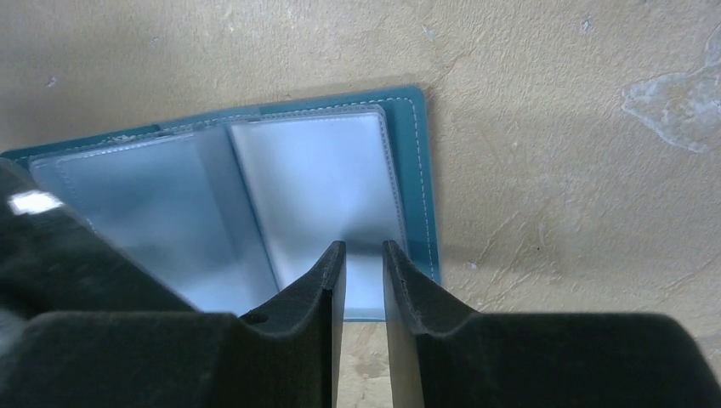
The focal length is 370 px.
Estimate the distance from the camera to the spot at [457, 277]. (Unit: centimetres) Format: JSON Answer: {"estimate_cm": 15.6}
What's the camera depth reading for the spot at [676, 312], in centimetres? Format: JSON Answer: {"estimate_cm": 14.4}
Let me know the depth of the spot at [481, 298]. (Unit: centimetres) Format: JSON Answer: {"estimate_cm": 15.8}
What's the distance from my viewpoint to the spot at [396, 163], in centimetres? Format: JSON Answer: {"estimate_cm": 13.4}
